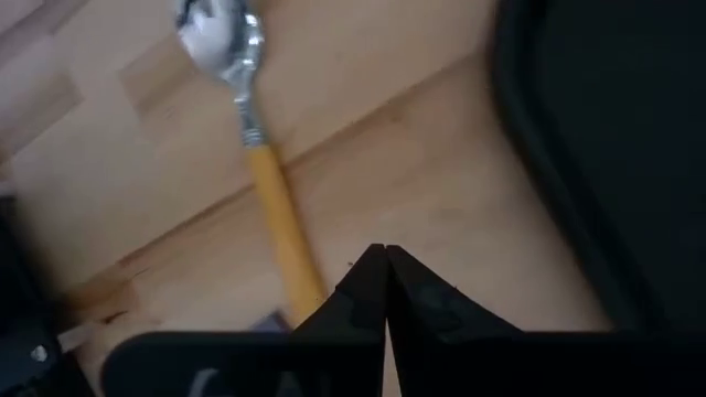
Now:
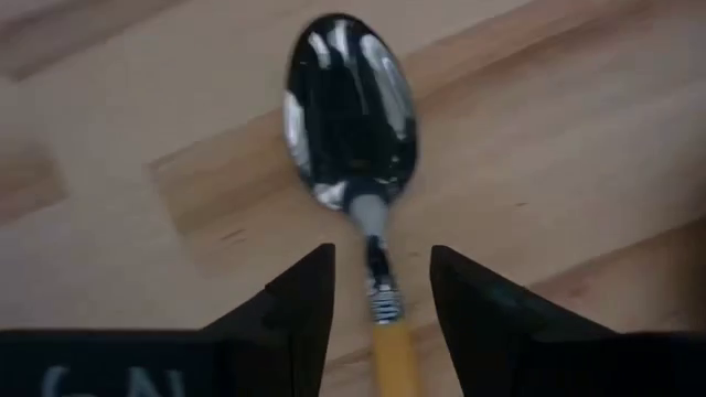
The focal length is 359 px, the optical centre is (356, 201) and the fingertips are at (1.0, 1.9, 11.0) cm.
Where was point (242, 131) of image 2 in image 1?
[163, 42]
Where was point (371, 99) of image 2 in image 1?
out of view
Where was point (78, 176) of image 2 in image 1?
[86, 85]
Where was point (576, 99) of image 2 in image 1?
out of view
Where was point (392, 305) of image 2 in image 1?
[256, 131]
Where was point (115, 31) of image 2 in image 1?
out of view
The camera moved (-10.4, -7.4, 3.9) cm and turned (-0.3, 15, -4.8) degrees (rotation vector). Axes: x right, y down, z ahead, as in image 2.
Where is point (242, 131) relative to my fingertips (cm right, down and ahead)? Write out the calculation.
In image 1: (163, 42)
Lens distortion: small
Corrected for the turn = (163, 42) rotated by (0.3, -15, 4.8) degrees = (36, -16)
Disparity in x = 36 - 242 = -206 px
Pixels from centre = 36 - 356 = -320 px
Depth = (focal length * move right - pixels from centre * move ahead) / disparity = (359 * (-10.4) - (-320) * 3.9) / (-206) = (-3733.6 - (-1248)) / (-206) = -2485.6 / (-206) = 12.1 cm
Right of the camera = (x - centre x) * depth / focal length = (242 - 356) * 12.1 / 359 = -3.8 cm
Down from the camera = (y - centre y) * depth / focal length = (131 - 201) * 12.1 / 359 = -2.4 cm
Offset = (right, down, depth) - fingertips = (-3.8, -2.4, 12.1) - (1.0, 1.9, 11.0) = (-4.8, -4.3, 1.1) cm
Between the fingers? no
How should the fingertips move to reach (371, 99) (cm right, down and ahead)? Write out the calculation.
In image 1: out of view, so can't triangulate
Estimated depth: about 10.3 cm
Right of the camera = (x - centre x) * depth / focal length = (371 - 356) * 10.3 / 359 = 0.4 cm
Down from the camera = (y - centre y) * depth / focal length = (99 - 201) * 10.3 / 359 = -2.9 cm
Offset = (right, down, depth) - fingertips = (0.4, -2.9, 10.3) - (1.0, 1.9, 11.0) = (-0.6, -4.8, -0.7) cm
Between the fingers? no
